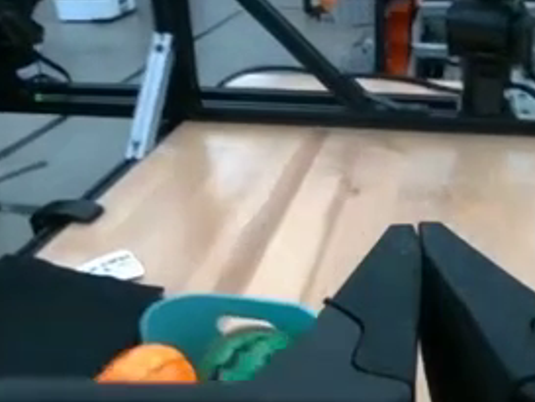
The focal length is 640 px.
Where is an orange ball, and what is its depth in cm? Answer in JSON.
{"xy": [145, 363], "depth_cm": 28.7}
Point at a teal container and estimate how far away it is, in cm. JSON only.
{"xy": [181, 320], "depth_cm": 35.7}
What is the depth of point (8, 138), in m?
2.772
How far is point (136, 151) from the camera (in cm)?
67.4
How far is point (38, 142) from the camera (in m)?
2.725
